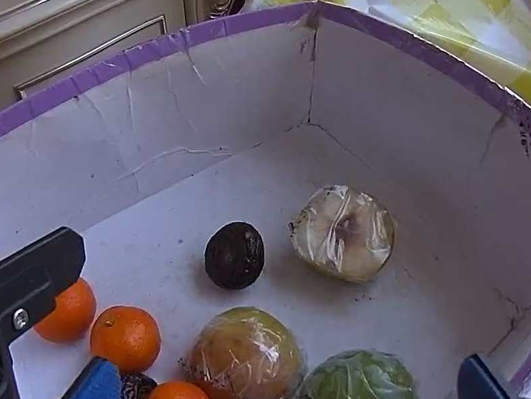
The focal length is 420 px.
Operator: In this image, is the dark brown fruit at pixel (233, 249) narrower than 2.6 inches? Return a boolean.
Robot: True
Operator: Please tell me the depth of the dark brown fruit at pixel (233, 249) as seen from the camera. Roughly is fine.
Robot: 10 inches
